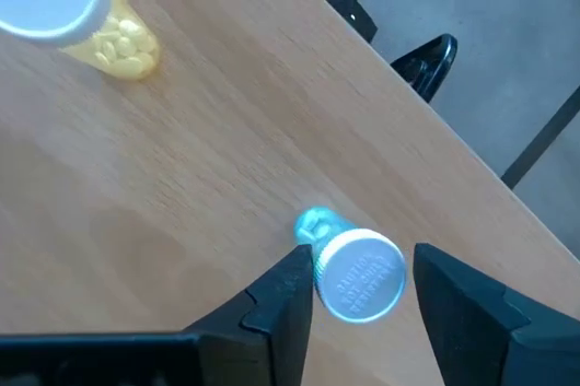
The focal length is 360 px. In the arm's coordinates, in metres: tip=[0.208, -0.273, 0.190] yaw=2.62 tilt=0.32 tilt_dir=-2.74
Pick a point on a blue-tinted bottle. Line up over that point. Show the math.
Blue-tinted bottle: pixel (359, 277)
Going straight down, the gripper lands at: (370, 257)
Gap right in the picture ≈ -0.006 m
Gap up in the picture ≈ -0.001 m
Picture right, in the arm's axes = (cos(yaw), sin(yaw)) = (cos(2.62), sin(2.62)) = (-0.867, 0.498)
Picture up, in the arm's axes = (-sin(yaw), cos(yaw)) = (-0.498, -0.867)
Move = gap right * picture right + gap up * picture up = -0.006 * (-0.867, 0.498) + (-0.001) * (-0.498, -0.867) = (0.006, -0.002) m
New position = tip + move = (0.208, -0.273) + (0.006, -0.002) = (0.214, -0.275) m
Distance to move = sqrt(0.006^2 + (-0.002)^2) = 0.006 m
Already lined up (within 0.02 m)? 0.006 < 0.02, so yes
